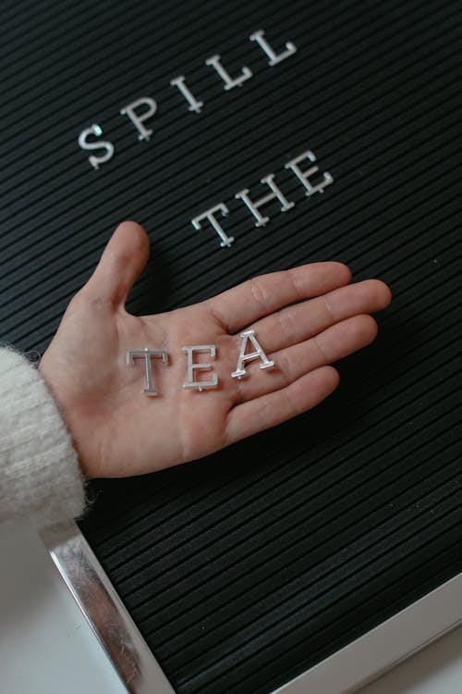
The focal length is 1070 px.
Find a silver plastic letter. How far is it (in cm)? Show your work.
Location: (264, 200)
Opposite edges: (247, 205), (283, 194)
Size in pixels = √((283 - 247)² + (205 - 194)²) = 38 px
Real size ≈ 2.0 cm
Distance = focal length × real size / size in pixels = 1070 × 2.0 / 38 = 56.3 cm
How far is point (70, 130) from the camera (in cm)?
59.3
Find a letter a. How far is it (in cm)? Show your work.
Location: (250, 354)
Opposite edges: (241, 377), (254, 330)
Size in pixels = √((254 - 241)² + (377 - 330)²) = 49 px
Real size ≈ 2.5 cm
Distance = focal length × real size / size in pixels = 1070 × 2.5 / 49 = 54.6 cm
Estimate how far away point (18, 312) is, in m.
0.57
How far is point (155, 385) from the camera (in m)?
0.54
